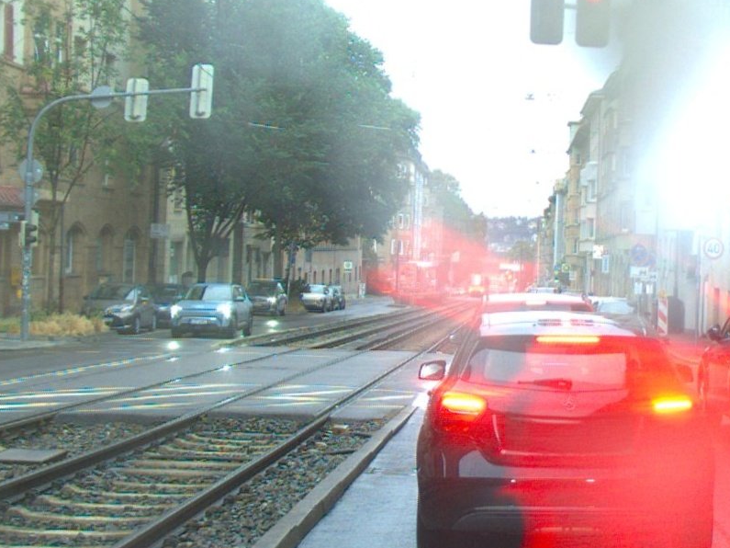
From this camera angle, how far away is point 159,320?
49170mm

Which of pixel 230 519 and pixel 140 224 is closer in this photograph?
pixel 230 519

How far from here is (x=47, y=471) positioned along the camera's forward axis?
12.2 m

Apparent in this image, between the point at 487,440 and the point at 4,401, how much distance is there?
38.0 feet

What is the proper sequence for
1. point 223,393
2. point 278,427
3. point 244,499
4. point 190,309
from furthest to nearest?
point 190,309
point 223,393
point 278,427
point 244,499

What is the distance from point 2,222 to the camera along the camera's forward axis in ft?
155

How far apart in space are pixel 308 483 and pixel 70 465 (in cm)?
210

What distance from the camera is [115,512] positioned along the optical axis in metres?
11.5

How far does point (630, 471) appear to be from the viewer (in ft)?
27.0

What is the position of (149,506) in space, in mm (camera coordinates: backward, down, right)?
(-11713, 1702, -1645)

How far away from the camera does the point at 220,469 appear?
13.9 metres

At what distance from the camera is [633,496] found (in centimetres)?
829

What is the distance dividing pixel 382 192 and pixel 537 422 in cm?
7116

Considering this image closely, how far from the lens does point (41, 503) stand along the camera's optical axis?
11.7 m

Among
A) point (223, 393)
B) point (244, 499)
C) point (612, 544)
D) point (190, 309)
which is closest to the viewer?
point (612, 544)

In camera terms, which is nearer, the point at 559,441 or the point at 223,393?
the point at 559,441

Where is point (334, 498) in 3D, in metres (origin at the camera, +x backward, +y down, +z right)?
(-11.09, 1.58, -0.22)

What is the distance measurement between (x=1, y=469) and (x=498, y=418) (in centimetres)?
607

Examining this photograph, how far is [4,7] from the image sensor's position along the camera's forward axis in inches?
1885

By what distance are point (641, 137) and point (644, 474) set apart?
6617 cm

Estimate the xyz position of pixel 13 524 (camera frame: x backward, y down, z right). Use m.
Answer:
(-10.76, 1.67, -2.43)

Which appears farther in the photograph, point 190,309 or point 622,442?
point 190,309

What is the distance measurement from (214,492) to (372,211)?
68.1m
